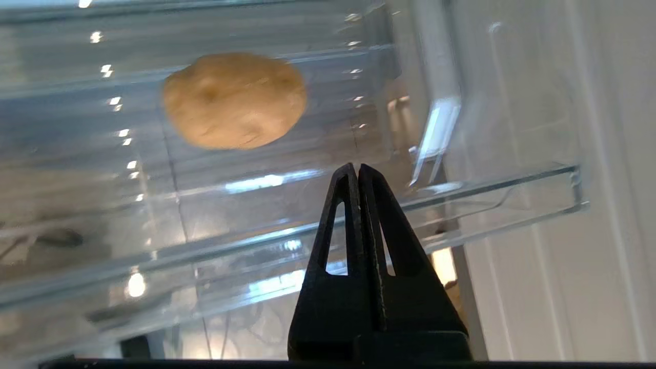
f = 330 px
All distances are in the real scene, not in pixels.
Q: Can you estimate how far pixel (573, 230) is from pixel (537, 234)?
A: 0.030 m
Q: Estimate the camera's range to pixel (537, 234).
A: 0.262 m
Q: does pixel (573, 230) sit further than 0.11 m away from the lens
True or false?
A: true
